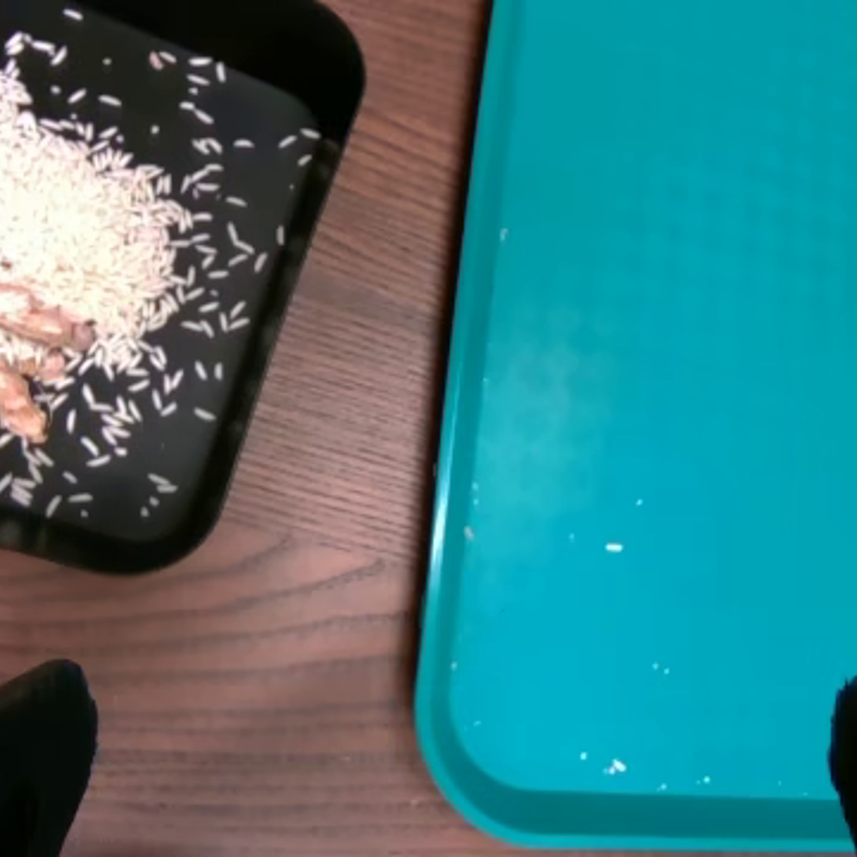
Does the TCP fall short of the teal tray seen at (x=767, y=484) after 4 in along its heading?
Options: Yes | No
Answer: Yes
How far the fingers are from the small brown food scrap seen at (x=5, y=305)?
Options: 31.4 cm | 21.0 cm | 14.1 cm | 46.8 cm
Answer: 21.0 cm
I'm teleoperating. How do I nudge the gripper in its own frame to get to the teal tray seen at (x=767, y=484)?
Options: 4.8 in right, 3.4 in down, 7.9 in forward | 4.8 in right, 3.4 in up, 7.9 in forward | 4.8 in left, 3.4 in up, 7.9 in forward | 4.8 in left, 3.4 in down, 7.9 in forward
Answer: 4.8 in right, 3.4 in down, 7.9 in forward
